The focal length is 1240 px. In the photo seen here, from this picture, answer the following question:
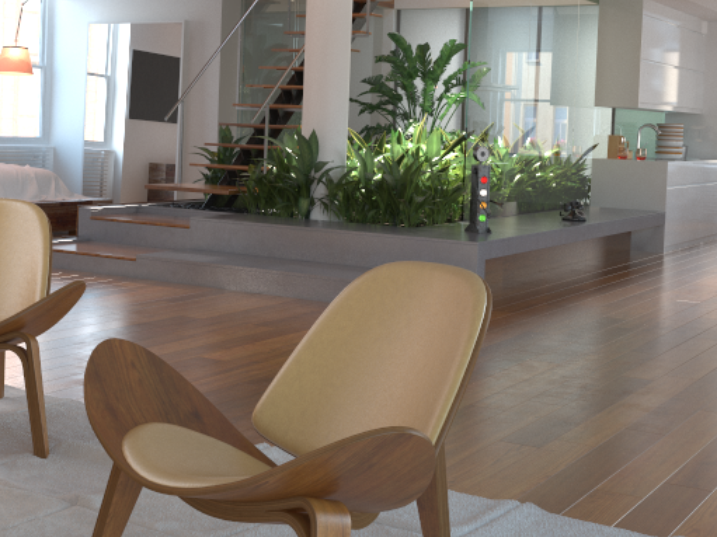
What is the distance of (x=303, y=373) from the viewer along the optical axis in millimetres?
2882

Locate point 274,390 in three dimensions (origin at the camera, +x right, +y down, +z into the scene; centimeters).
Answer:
(-19, 28, 288)

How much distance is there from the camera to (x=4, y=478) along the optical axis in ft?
11.3

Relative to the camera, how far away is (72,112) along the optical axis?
1378cm

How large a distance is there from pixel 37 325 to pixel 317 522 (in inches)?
75.4

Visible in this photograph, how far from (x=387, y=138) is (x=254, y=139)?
3.32 meters

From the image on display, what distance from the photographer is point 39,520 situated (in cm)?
315

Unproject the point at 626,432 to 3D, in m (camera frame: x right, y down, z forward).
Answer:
(0.93, 0.57, 4.54)

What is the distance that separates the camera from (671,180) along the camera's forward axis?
11446 mm

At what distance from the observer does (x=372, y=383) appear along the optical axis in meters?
2.79

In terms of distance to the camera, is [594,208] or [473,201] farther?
[594,208]

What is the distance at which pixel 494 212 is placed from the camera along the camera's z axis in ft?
31.5

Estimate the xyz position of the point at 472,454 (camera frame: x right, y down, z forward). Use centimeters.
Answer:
(36, 59, 411)

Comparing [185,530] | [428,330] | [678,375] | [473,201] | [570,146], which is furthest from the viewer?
[570,146]

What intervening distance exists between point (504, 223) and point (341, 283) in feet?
7.15

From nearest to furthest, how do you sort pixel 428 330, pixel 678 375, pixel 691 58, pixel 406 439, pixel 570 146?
pixel 406 439 → pixel 428 330 → pixel 678 375 → pixel 570 146 → pixel 691 58

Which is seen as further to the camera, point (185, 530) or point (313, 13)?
point (313, 13)

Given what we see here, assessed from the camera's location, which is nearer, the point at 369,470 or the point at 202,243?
the point at 369,470

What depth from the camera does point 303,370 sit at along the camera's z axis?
2884mm

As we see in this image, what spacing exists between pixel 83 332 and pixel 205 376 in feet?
3.58

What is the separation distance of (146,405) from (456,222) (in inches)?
269

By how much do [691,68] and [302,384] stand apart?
10.9m

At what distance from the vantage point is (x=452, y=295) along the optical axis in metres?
2.76
